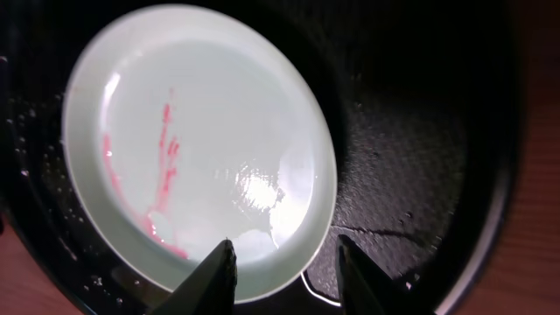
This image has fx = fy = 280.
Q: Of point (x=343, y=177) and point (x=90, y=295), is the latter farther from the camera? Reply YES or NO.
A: YES
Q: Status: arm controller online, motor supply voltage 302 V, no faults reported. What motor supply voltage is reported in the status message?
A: The reported motor supply voltage is 302 V.
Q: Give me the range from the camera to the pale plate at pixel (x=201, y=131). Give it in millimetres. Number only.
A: 178
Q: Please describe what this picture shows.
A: A white plate with reddish-pink smears rests in a dark, wet, rounded container, with the dark tips of a gripper visible at the bottom edge.
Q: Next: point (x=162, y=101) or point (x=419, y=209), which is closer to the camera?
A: point (x=419, y=209)
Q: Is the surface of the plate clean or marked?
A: The plate is marked with reddish-pink streaks.
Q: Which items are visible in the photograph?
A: A white plate, a dark rounded container and the dark tips of a gripper are visible.
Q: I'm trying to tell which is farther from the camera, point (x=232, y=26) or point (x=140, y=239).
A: point (x=140, y=239)
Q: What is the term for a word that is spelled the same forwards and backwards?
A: A palindrome
